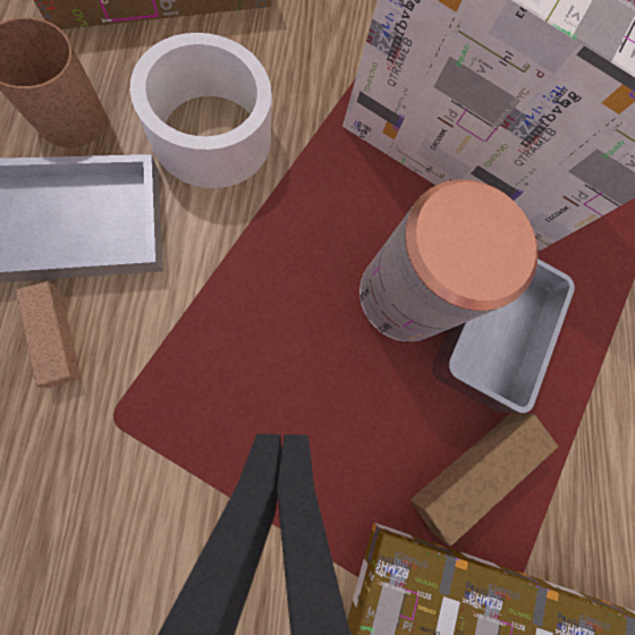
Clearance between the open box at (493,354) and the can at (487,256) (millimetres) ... 6 millimetres
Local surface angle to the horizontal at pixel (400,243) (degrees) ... 89°
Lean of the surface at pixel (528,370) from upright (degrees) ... 0°
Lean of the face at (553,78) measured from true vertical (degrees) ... 0°
